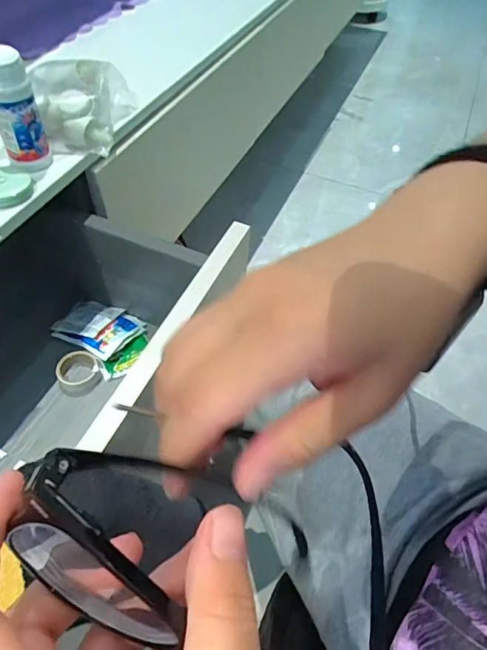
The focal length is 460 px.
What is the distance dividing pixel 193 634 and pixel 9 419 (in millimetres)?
518

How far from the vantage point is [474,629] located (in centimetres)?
21.4

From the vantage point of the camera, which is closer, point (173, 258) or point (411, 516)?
point (411, 516)

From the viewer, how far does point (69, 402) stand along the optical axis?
0.524m

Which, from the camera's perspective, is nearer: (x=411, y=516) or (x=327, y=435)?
(x=327, y=435)

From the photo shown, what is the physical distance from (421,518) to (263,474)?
0.872 feet

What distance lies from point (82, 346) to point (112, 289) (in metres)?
0.079

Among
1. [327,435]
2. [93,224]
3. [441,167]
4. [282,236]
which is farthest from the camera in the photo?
[282,236]

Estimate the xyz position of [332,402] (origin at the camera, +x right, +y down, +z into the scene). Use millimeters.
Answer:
(29, 25, 148)

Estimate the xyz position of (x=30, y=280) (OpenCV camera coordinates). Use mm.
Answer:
(-251, -53, 541)

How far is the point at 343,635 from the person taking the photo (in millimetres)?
332

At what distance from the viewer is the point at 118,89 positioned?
0.528 metres

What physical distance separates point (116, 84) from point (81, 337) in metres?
0.296

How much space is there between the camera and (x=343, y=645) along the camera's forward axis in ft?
1.075

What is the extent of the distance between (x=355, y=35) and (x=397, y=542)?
2.400 m

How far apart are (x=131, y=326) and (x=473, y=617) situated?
47.0 centimetres

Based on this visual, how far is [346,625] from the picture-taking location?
331mm

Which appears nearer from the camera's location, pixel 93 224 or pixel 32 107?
pixel 32 107

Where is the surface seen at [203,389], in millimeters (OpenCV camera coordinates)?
(-12, 20, 141)

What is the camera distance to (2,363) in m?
0.552

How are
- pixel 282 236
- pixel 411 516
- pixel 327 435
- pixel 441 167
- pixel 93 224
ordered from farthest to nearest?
pixel 282 236, pixel 93 224, pixel 411 516, pixel 441 167, pixel 327 435

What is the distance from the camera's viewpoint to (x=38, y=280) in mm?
544

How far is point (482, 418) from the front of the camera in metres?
0.845
